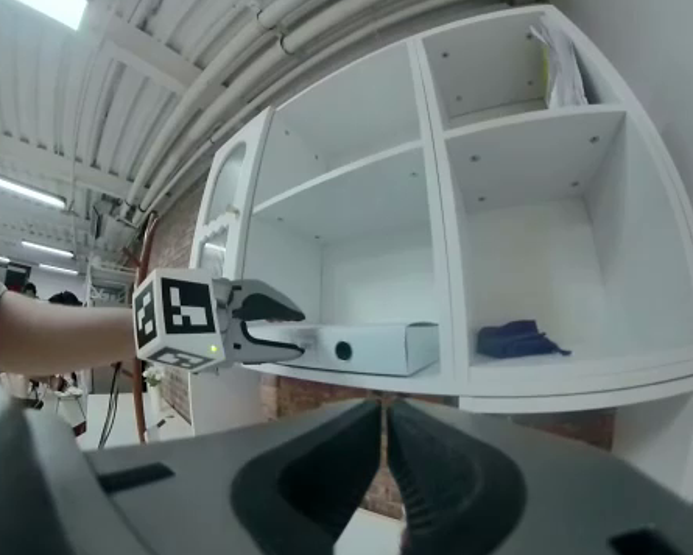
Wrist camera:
Question: Compute the depth of the spot at pixel <435, 175> in camera coordinates. In cm, please.
Answer: 27

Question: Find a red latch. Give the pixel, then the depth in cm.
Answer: Not found

Question: In three-dimensional space, how far apart are the spot at pixel <327, 198> and the spot at pixel <589, 339>, in cm?
Answer: 55

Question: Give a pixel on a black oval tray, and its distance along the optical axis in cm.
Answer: Not in view

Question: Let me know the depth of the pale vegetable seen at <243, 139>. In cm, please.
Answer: Not in the image

Question: Point to a shelf.
Answer: <393, 384>

